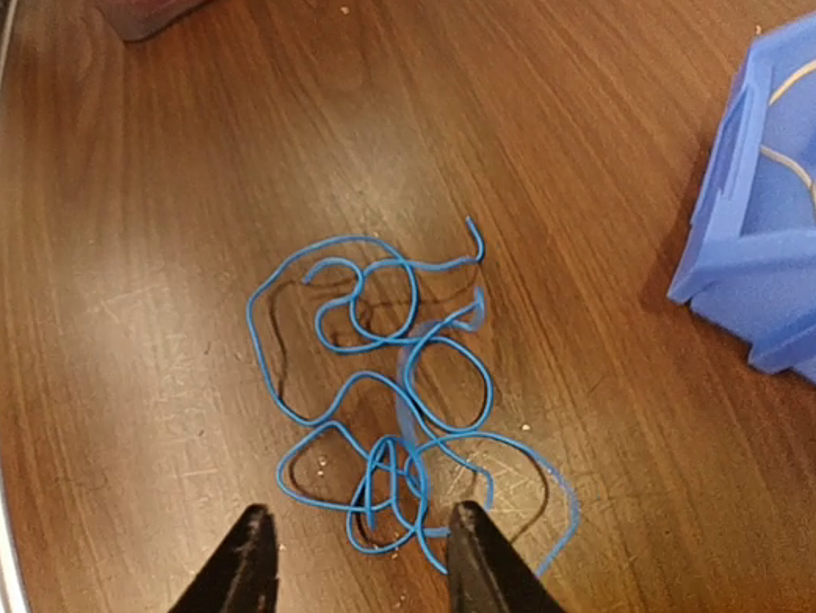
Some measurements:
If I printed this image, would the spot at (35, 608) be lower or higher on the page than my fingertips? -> lower
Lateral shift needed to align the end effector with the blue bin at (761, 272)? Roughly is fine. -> right: 6 in
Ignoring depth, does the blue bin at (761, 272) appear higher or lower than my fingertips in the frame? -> higher
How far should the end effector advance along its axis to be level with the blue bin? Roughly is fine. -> roughly 3 in
